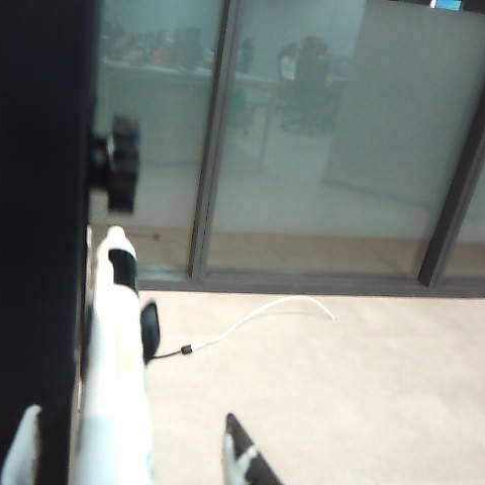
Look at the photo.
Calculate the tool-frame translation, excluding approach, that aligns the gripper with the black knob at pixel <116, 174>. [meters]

0.004 m left and 0.045 m up

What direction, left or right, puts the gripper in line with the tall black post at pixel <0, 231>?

left

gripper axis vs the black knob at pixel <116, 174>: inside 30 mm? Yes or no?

no

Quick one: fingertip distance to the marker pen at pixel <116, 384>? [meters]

0.008 m

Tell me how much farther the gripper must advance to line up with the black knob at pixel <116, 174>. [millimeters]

23 mm

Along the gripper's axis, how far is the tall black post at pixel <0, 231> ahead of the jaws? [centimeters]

1.1 cm

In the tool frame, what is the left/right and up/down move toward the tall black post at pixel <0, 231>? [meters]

0.024 m left and 0.039 m up

